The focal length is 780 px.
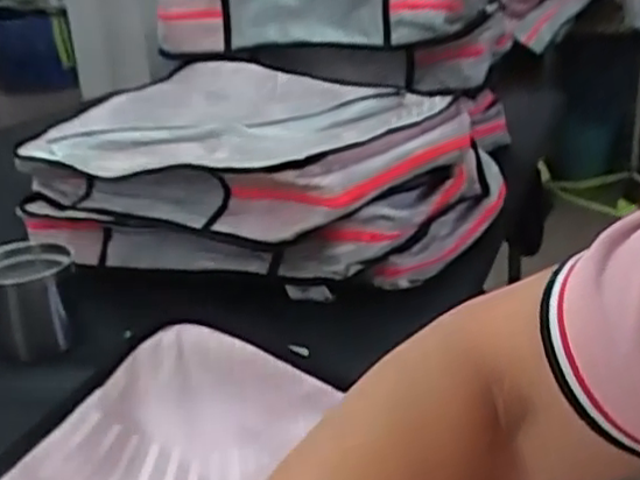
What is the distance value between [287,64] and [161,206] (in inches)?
17.76

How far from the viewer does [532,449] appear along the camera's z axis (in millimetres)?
308

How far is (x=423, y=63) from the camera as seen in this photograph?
3.900 feet

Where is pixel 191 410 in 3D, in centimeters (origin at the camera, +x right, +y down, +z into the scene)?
(-9.1, 12.1, 55.5)

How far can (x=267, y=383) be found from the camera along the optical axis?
58.1cm

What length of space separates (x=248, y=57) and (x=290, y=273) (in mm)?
544

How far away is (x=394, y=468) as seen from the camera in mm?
279

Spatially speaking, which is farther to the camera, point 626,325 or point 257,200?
point 257,200

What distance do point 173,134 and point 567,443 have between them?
82.0 cm

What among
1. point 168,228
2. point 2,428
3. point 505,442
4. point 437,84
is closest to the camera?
point 505,442

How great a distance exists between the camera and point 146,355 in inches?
22.67

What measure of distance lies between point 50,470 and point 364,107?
2.246ft

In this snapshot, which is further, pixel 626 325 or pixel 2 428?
pixel 2 428

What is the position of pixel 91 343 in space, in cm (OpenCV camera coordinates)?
(-23.1, 10.4, 78.9)

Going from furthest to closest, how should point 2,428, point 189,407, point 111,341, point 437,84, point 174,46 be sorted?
point 174,46 > point 437,84 > point 111,341 > point 2,428 > point 189,407

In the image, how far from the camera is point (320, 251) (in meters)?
0.806

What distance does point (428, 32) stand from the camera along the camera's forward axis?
3.895 ft

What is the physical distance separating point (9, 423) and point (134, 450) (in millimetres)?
241

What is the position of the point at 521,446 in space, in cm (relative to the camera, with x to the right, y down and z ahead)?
(7.9, 8.1, 30.7)

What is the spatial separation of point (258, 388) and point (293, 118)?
0.556 metres

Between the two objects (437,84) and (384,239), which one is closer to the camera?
(384,239)

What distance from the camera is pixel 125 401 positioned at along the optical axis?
0.541 m

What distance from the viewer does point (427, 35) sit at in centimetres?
118.9
